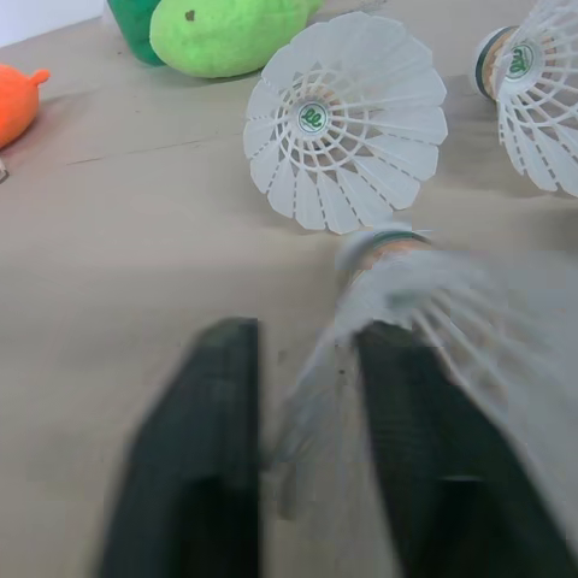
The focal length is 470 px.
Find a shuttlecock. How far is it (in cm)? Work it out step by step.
Pixel: (344, 131)
Edges: (315, 25), (376, 223)
Size in pixels = √((376 − 315)² + (223 − 25)²) = 207 px
True size ≈ 7.1 cm
Distance from the camera = focal length × true size / size in pixels = 470 × 7.1 / 207 = 16.1 cm
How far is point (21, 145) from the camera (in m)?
0.341
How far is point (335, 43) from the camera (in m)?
0.162
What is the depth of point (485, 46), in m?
0.188
